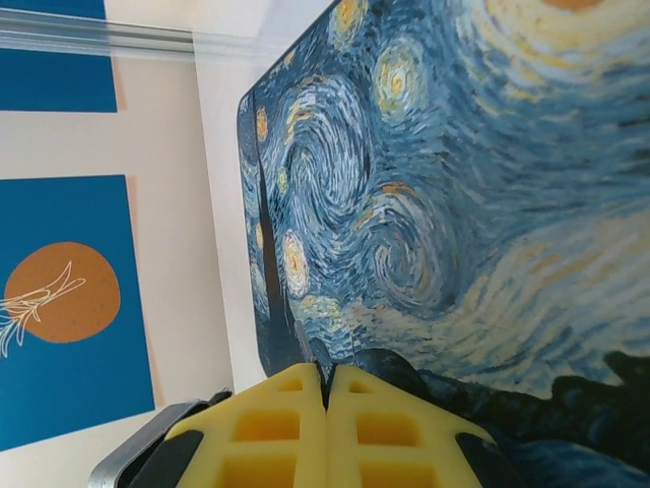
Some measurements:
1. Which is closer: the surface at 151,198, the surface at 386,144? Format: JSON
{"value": "surface at 386,144"}
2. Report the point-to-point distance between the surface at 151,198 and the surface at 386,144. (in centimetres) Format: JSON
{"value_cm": 69}
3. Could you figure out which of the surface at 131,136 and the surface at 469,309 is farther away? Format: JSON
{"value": "surface at 131,136"}
